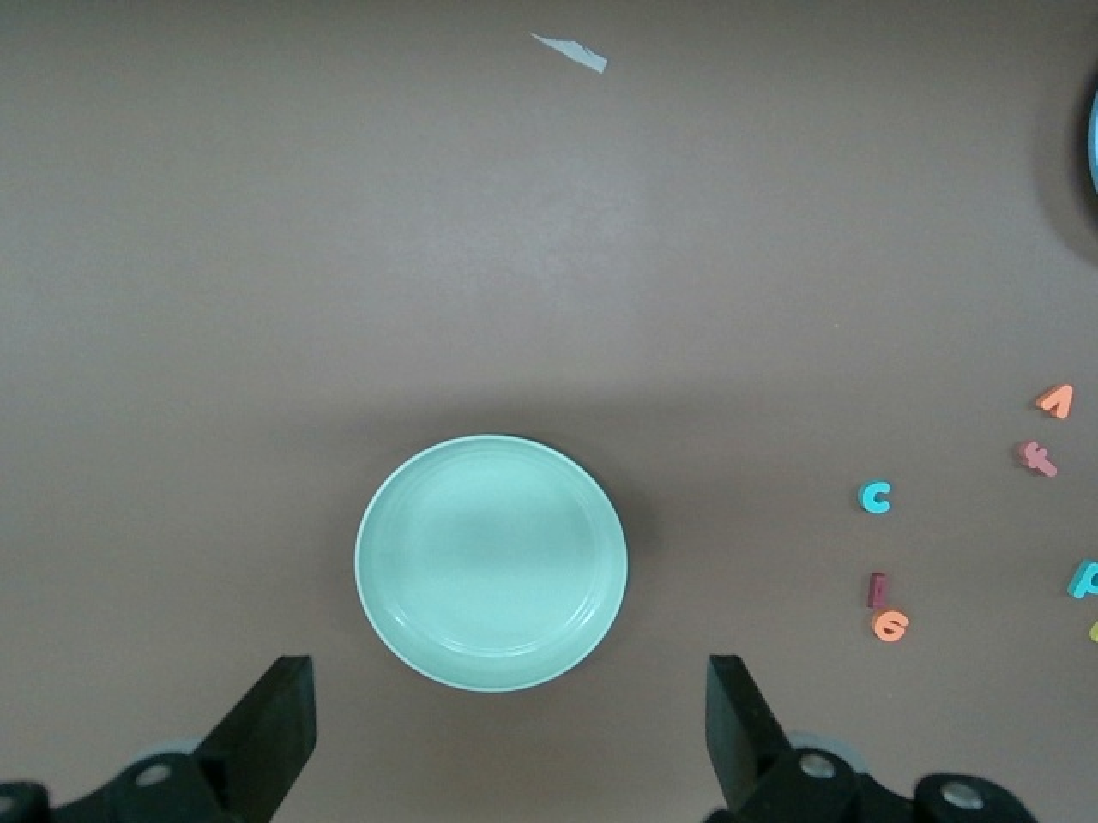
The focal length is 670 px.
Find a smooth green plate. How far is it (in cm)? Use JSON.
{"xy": [493, 566], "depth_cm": 50.3}
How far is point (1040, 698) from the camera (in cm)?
53.9
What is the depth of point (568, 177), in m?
0.464
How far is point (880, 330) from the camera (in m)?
0.487
